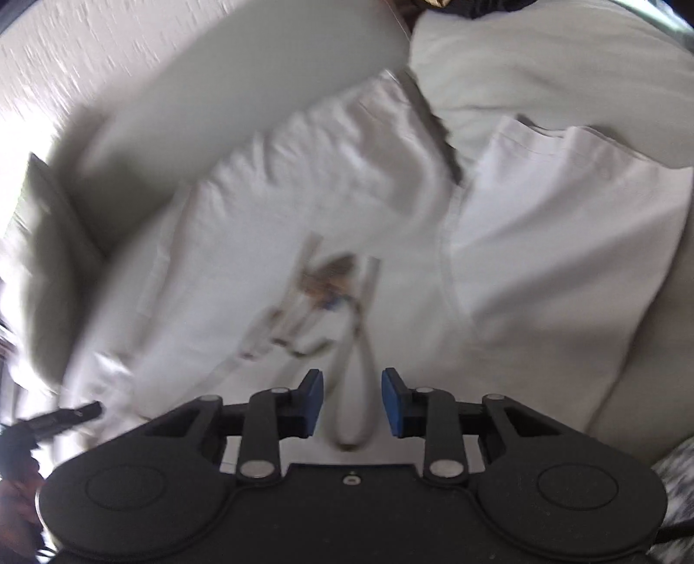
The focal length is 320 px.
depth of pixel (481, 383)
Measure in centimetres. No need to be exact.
13 centimetres
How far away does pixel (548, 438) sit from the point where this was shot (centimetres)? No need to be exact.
6 centimetres
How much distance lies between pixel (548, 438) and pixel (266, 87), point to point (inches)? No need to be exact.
21 inches
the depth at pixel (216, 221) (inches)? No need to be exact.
14 inches
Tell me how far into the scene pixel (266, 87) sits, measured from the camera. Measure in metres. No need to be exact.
0.41 metres
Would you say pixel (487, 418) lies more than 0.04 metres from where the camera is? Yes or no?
yes
